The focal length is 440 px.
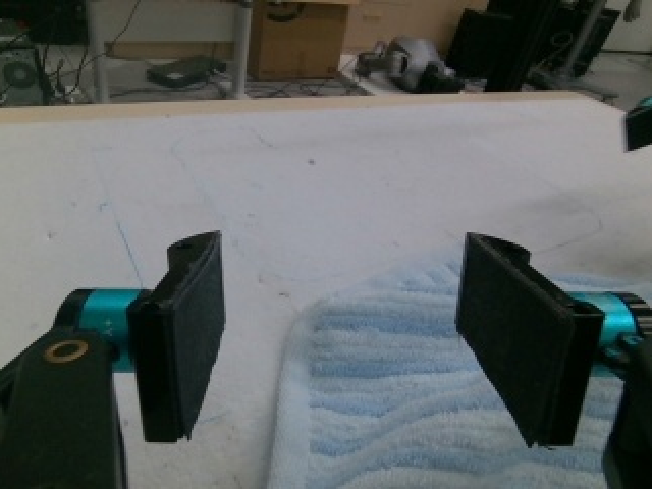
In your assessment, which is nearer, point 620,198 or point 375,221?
point 375,221

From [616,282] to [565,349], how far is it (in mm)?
245

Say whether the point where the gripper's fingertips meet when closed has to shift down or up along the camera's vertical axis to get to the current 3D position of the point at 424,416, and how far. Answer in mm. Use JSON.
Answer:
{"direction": "down", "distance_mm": 58}

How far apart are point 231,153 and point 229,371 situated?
188 millimetres

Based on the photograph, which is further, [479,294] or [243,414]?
[243,414]

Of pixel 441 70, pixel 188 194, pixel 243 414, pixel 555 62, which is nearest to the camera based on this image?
pixel 243 414

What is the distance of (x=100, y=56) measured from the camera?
60.53 inches

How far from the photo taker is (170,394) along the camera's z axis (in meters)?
0.070

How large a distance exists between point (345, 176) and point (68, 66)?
84.45 inches

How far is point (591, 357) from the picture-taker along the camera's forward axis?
2.80 inches

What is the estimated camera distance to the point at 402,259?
257 mm

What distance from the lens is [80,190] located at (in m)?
0.250

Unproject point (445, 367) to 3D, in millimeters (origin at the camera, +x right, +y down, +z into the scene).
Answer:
(52, 54, 197)

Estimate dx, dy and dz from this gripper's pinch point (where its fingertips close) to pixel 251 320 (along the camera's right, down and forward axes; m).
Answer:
(-0.036, 0.027, 0.084)

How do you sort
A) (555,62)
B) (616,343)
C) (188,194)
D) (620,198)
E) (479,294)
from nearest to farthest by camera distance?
(616,343)
(479,294)
(188,194)
(620,198)
(555,62)

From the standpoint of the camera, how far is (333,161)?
0.340m

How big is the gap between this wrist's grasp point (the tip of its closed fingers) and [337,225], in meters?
0.159

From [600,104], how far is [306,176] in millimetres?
530

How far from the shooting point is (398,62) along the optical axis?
8.267 feet

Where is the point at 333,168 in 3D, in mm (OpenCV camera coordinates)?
(5, -57, 332)

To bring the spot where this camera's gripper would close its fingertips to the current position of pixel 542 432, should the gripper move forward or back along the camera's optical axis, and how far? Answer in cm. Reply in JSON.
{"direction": "back", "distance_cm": 3.9}

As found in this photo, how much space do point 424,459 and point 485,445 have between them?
2.6cm

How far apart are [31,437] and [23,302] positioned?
0.539ft

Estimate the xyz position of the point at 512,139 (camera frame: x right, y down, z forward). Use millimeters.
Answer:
(187, -106, 457)

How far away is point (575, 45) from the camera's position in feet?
10.880

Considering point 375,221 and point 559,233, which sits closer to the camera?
point 375,221

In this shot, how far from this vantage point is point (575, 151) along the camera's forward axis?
0.464 metres
